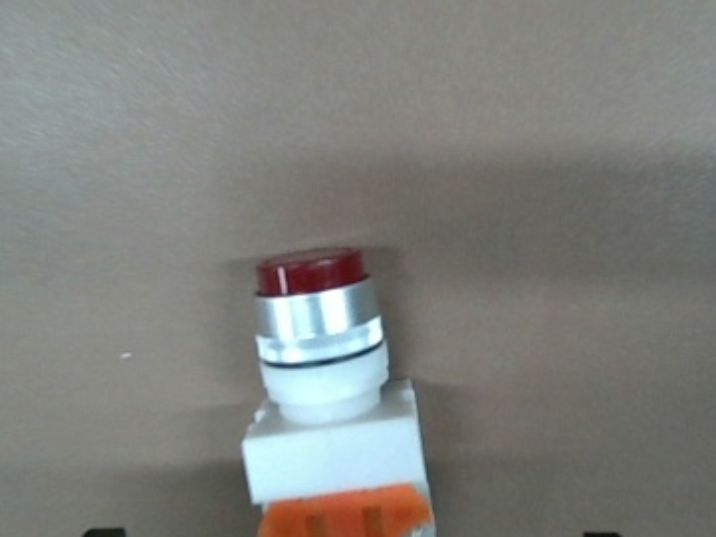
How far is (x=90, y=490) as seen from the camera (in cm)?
19.3

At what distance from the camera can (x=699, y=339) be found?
18.7 centimetres

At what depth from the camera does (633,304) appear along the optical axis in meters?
0.185

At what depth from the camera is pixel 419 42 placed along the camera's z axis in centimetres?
17.7

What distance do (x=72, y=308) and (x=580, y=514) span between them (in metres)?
0.136

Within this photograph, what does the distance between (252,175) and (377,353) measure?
0.051 metres

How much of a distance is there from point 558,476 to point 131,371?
109 mm

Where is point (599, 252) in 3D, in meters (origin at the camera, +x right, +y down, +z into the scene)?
(0.059, -0.004, 0.184)

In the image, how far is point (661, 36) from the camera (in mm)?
176

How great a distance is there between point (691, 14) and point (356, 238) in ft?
0.309

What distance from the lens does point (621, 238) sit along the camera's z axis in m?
0.183

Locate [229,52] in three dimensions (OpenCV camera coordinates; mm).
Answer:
(-29, -49, 177)

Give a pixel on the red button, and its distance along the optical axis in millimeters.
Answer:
[338, 436], 161 millimeters

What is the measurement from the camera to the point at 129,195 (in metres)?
0.182

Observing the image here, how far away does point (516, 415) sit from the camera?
7.48 inches
